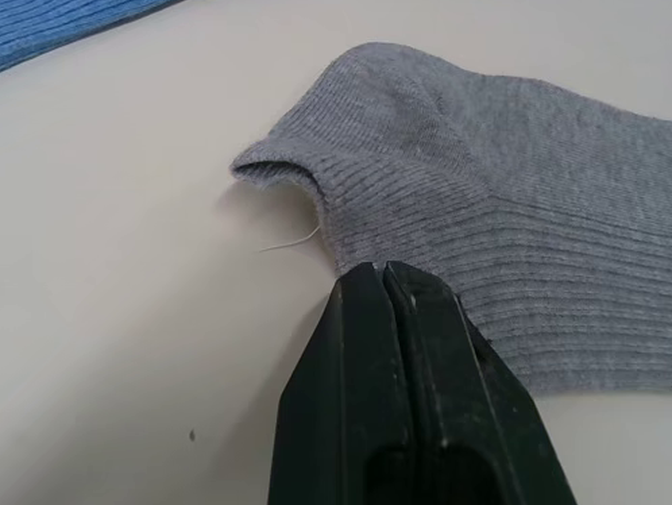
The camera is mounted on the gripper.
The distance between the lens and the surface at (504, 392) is 0.07 meters.
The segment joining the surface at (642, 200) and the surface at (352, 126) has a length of 0.07 meters.
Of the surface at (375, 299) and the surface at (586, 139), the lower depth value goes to the surface at (375, 299).
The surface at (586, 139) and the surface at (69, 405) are 0.12 meters apart.
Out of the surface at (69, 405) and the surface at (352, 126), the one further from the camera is the surface at (352, 126).
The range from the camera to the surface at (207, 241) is 0.10 meters.
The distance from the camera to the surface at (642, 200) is 0.12 meters.
